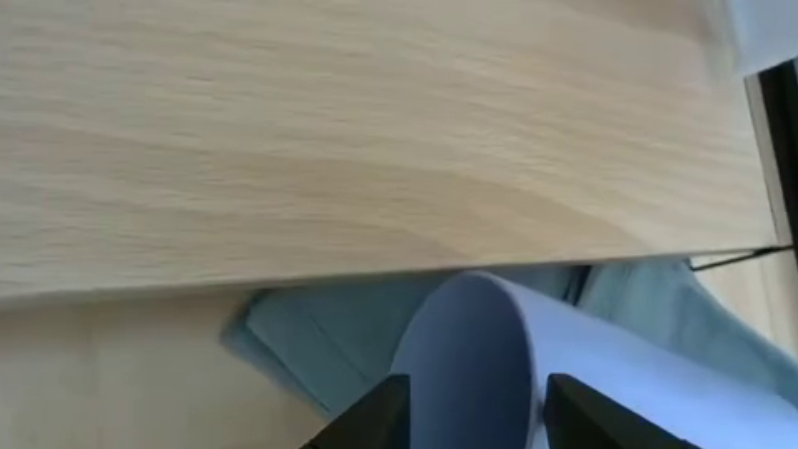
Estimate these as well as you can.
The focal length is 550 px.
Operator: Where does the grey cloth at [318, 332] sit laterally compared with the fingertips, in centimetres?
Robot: left by 4.7
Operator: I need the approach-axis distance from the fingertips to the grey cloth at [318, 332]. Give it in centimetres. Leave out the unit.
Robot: 6.0
